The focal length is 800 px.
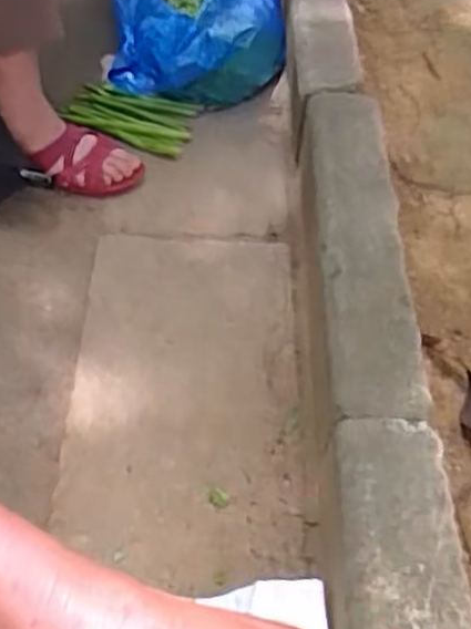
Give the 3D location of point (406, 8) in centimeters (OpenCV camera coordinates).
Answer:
(30.2, -54.6, 142.0)

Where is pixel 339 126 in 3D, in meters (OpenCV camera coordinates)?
(0.132, -0.241, 1.021)

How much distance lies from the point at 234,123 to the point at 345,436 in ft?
2.163

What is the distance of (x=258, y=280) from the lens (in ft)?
3.376

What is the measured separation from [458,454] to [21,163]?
2.030 feet

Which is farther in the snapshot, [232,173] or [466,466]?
[232,173]

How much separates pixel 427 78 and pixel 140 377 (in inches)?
27.62

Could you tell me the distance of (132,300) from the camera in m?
0.992

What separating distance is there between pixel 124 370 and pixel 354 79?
19.96 inches

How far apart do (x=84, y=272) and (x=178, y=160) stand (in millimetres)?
253

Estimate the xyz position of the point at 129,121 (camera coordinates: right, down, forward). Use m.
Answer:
(-0.164, -0.298, 1.201)

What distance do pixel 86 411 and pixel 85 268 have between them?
0.221m

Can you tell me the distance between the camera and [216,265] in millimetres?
1038

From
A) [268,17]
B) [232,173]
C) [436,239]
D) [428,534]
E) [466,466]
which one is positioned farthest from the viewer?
[268,17]

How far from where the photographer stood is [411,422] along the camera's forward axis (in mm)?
745

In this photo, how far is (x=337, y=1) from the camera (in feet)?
4.082

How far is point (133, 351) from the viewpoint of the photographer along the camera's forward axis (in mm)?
939

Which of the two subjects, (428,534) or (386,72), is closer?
(428,534)

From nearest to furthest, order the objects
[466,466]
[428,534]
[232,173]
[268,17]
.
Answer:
[428,534] < [466,466] < [232,173] < [268,17]

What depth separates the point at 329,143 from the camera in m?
1.012

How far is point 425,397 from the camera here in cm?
76.2

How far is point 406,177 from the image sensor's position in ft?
3.670

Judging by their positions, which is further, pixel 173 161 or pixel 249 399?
pixel 173 161
